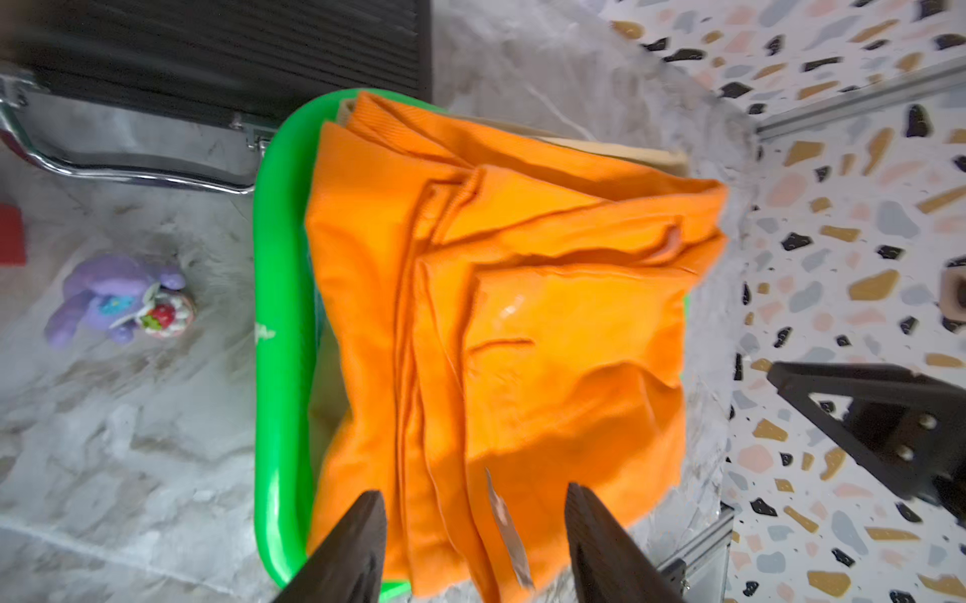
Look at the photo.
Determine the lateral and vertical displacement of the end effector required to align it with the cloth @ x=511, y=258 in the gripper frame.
The gripper should go 0.7 in right and 1.1 in up.

